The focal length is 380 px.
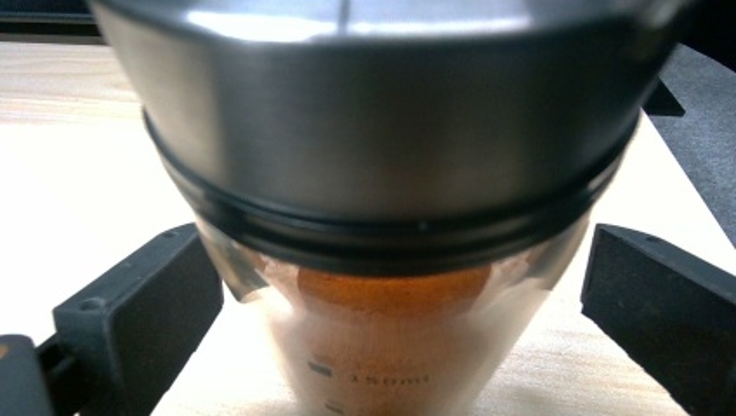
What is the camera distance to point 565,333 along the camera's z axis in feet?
0.502

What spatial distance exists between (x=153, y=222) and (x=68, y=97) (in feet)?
0.500

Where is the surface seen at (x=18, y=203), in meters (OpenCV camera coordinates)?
(-0.184, -0.002, 0.197)

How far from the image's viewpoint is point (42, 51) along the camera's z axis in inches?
12.30

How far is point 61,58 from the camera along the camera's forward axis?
0.999 feet

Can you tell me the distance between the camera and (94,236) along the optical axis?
183 mm

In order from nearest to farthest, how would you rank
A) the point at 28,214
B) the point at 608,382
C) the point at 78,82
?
the point at 608,382 < the point at 28,214 < the point at 78,82

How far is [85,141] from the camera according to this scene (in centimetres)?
23.2

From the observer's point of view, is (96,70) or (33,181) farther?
(96,70)

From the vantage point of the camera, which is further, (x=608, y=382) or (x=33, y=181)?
(x=33, y=181)

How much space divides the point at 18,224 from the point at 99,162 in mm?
51

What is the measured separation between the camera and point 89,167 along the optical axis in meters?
0.216

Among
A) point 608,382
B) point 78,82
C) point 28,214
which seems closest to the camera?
point 608,382

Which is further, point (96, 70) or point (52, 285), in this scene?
point (96, 70)

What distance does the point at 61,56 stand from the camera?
30.6 centimetres

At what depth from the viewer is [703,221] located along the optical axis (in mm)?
191

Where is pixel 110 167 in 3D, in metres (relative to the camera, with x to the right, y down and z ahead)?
(-0.149, -0.023, 0.216)

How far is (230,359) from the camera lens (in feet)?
0.483

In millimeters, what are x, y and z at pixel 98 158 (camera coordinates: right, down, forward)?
(-159, -29, 222)

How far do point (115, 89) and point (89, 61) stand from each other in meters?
0.057

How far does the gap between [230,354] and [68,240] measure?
10.6 centimetres

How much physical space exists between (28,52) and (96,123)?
142 millimetres
